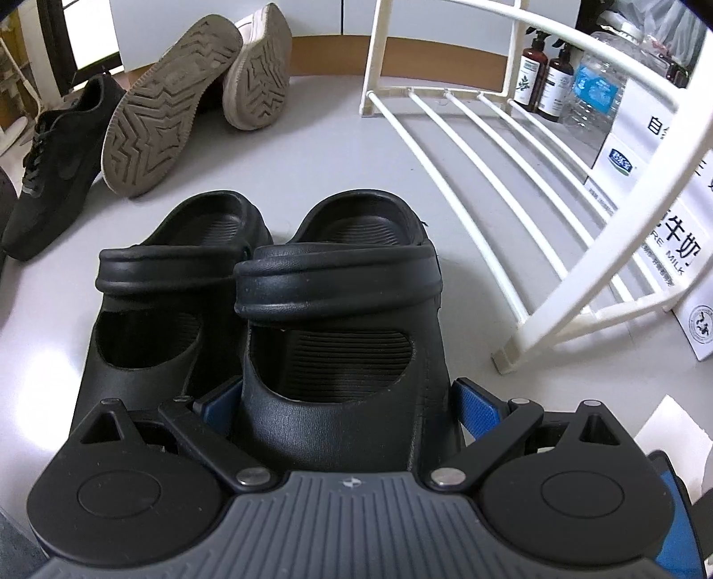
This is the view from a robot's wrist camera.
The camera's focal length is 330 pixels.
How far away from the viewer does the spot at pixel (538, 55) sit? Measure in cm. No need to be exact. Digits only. 42
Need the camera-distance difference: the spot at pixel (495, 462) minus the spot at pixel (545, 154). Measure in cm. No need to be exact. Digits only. -27
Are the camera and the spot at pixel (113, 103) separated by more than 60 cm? no
